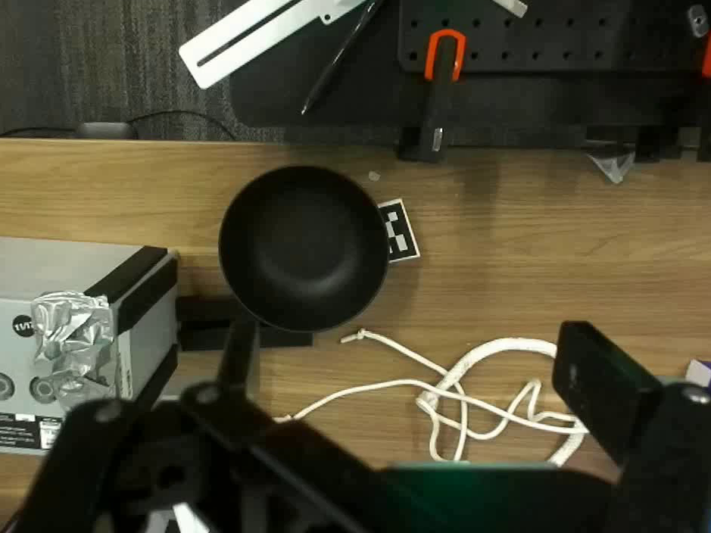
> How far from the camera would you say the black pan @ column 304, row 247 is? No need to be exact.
62 centimetres
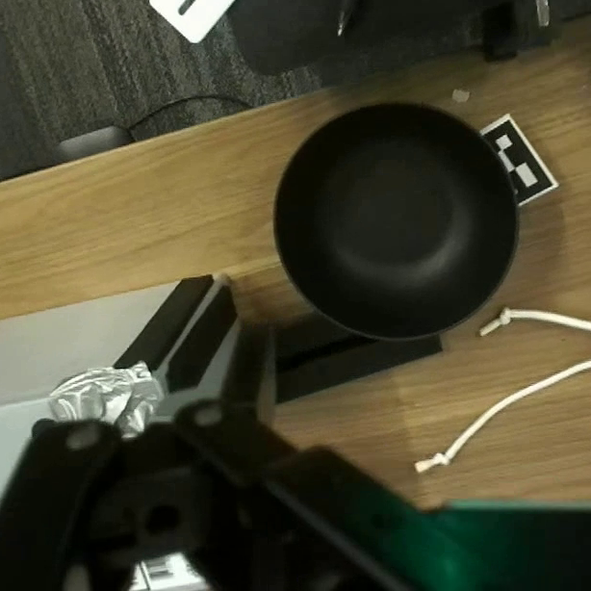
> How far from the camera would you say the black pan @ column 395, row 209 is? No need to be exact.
56 centimetres
